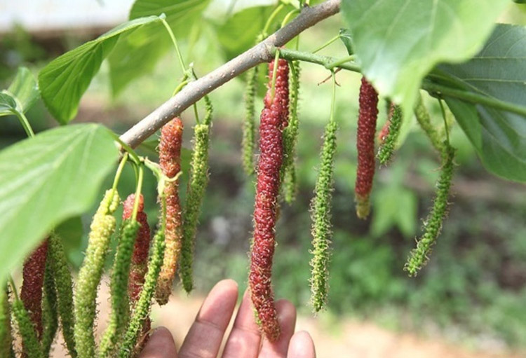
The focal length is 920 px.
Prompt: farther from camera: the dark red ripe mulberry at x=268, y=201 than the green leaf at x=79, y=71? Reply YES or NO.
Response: NO

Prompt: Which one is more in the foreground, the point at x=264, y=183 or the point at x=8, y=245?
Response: Should be the point at x=8, y=245.

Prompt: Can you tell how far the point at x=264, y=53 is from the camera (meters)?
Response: That's 0.436 m.

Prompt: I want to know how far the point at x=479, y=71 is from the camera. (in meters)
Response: Somewhere near 0.435 m.

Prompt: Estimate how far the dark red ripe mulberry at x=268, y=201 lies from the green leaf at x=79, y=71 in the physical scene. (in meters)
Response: That's roughly 0.143 m.

